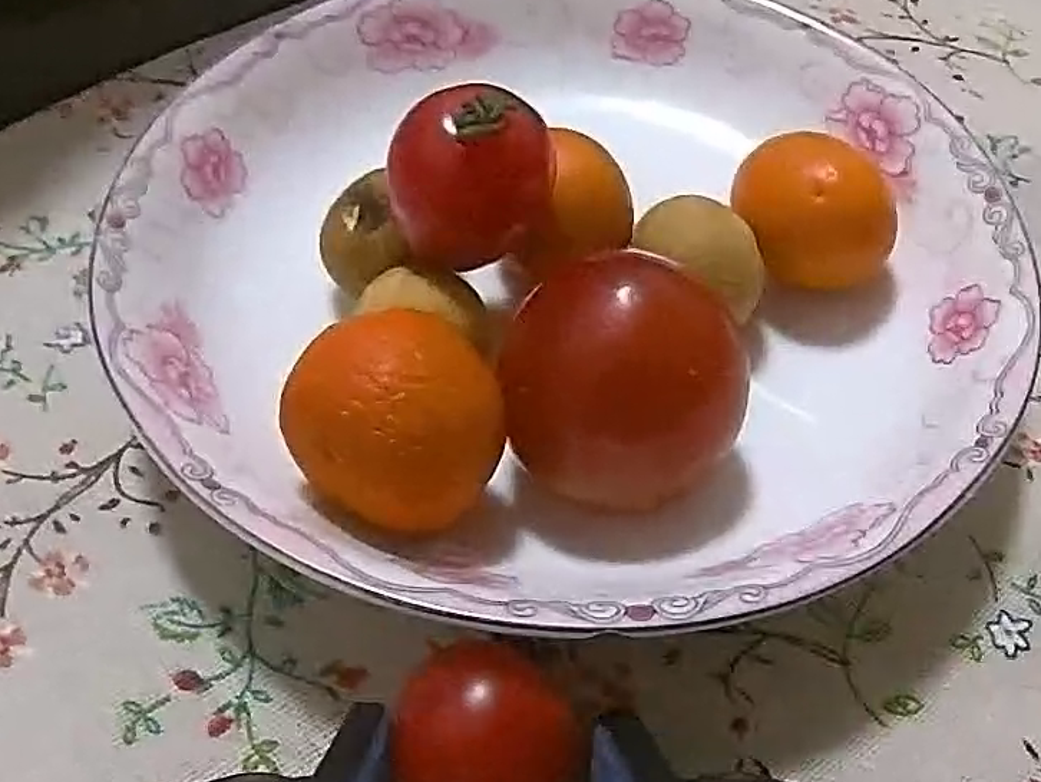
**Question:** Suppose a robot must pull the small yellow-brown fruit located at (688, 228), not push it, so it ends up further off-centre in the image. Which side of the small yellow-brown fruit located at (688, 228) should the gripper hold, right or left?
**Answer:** right

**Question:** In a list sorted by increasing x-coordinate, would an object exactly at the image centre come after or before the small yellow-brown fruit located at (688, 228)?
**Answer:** before

